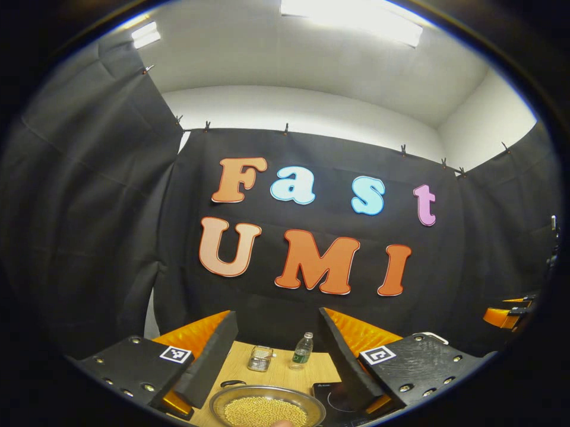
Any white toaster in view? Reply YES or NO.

NO

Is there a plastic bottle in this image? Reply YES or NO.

YES

